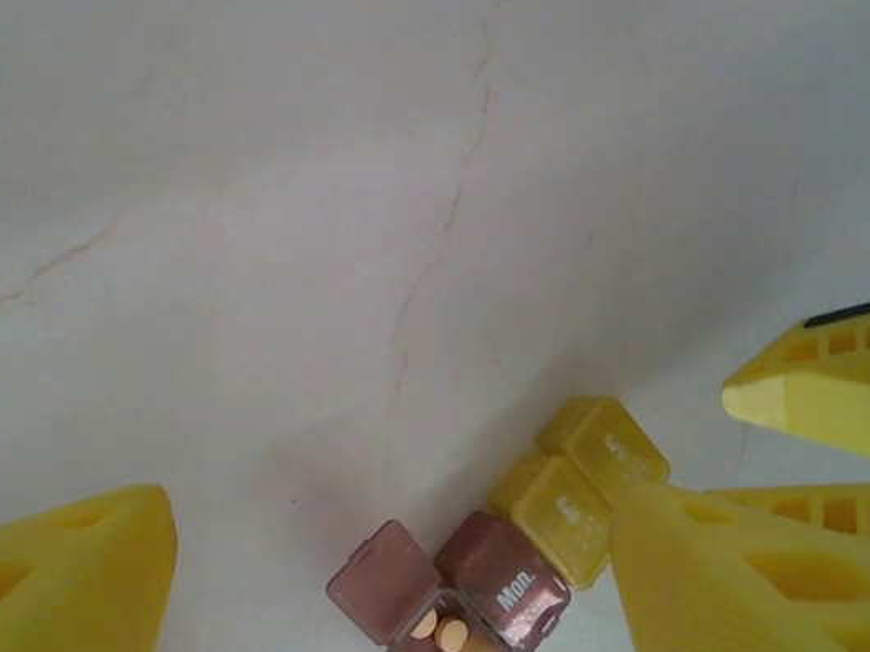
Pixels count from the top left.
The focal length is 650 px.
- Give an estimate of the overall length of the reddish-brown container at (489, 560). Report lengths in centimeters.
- 4cm
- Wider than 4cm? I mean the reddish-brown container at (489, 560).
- No
